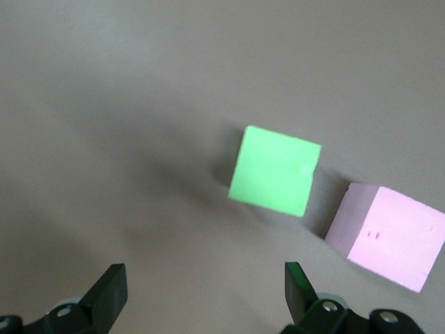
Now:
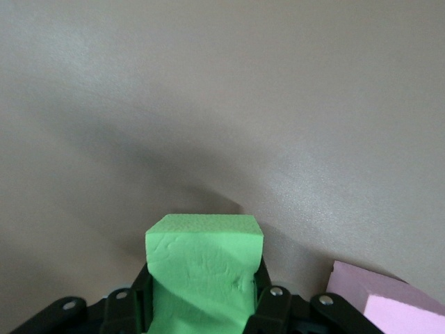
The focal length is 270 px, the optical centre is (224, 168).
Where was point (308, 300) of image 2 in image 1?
on the gripper
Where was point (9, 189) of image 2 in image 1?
[96, 93]
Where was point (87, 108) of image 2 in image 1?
[169, 36]
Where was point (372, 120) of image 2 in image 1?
[396, 76]
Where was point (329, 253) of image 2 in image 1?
[347, 175]
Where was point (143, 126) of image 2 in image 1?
[213, 57]
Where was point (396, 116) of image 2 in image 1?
[415, 76]
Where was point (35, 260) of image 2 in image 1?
[109, 152]
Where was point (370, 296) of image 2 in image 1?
[381, 186]
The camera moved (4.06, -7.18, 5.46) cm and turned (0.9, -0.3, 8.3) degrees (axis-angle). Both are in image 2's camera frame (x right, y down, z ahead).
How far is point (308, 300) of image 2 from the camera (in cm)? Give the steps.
Match in image 1: it moves with the camera, so can't triangulate
Estimated depth ≈ 20.7 cm
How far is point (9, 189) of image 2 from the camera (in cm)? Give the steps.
Match in image 1: (96, 93)
Lens distortion: small
With the camera's turn undone = (96, 93) rotated by (-0.9, 0.3, -8.3) degrees = (89, 117)
Parallax in x = 89 − 9 = 80 px
Pixels from centre = 89 − 224 = -135 px
Depth = (focal length × move right − pixels from centre × move ahead) / parallax = (270 × 4.06 − (-135) × 5.46) / 80 = (1096.2 − (-737.1)) / 80 = 1833.3 / 80 = 22.9 cm
